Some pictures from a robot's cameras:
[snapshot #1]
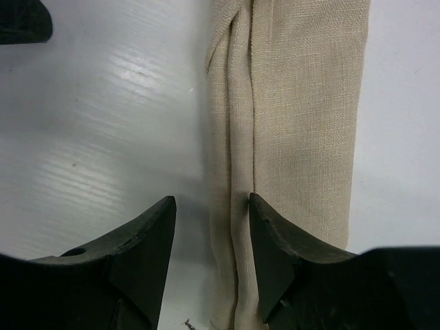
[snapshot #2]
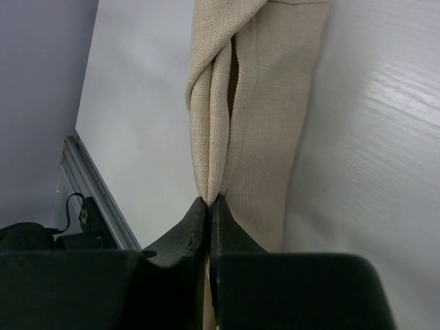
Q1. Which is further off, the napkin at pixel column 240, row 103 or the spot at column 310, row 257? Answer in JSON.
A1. {"value": "napkin at pixel column 240, row 103"}

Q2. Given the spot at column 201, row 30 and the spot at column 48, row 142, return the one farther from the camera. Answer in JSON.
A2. {"value": "spot at column 48, row 142"}

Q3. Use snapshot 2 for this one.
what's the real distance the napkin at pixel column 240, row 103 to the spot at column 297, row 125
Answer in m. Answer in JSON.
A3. {"value_m": 0.04}

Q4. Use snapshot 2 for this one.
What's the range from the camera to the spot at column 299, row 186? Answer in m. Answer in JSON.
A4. {"value_m": 0.19}

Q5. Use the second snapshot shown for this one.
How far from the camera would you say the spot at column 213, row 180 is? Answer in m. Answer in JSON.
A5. {"value_m": 0.13}

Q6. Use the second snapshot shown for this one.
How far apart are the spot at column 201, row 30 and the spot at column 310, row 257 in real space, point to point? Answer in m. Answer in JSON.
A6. {"value_m": 0.12}

